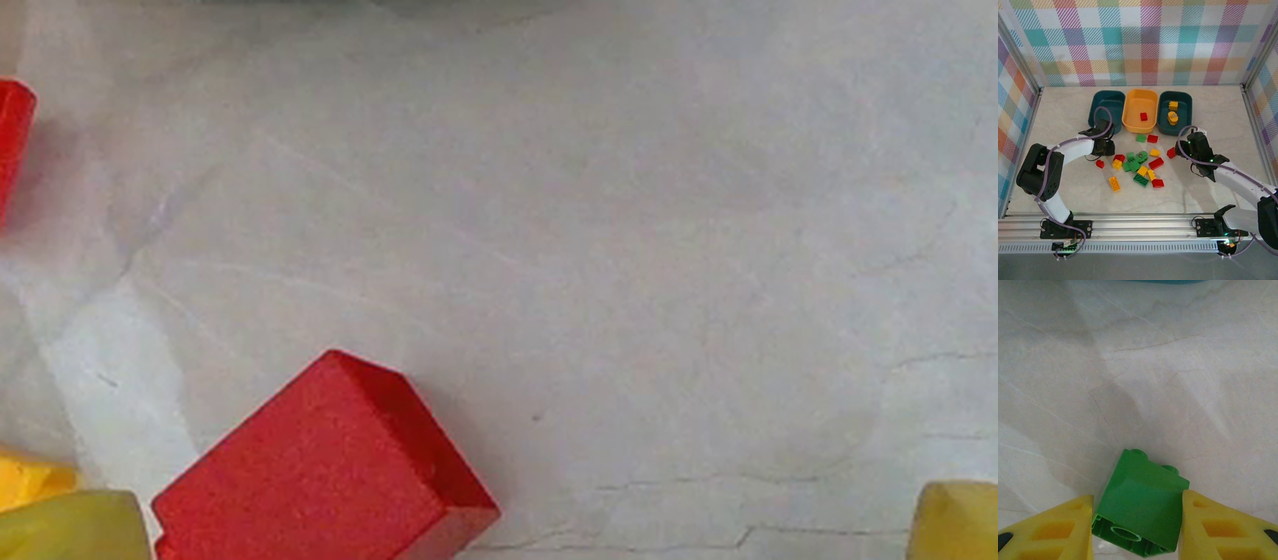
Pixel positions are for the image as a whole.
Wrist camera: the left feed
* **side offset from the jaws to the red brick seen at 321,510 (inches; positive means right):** -1.2
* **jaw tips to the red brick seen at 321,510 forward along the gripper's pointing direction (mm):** 54
